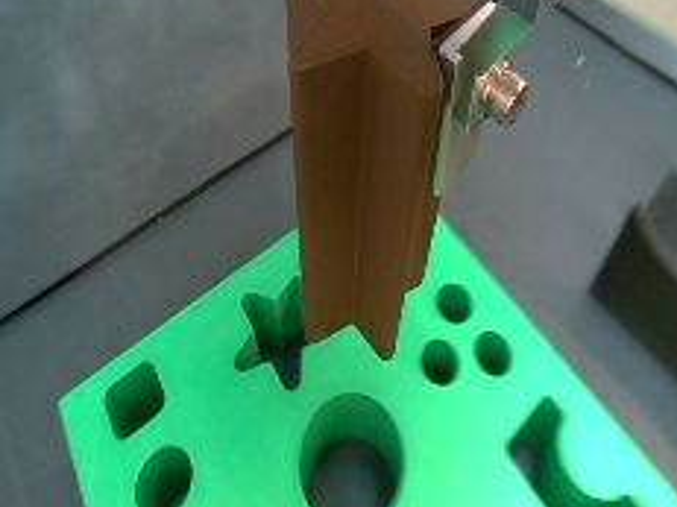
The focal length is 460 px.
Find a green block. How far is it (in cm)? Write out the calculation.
Position in the image: (191, 452)
Opposite edges: (63, 401), (593, 401)
Span in the image = 593 - 63 = 530 px
Real span ~ 28.4 cm
Distance from the camera = focal length * real span / span in the image = 460 * 28.4 / 530 = 24.6 cm
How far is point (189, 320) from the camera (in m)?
0.266
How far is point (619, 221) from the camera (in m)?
0.383
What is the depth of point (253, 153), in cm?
40.7
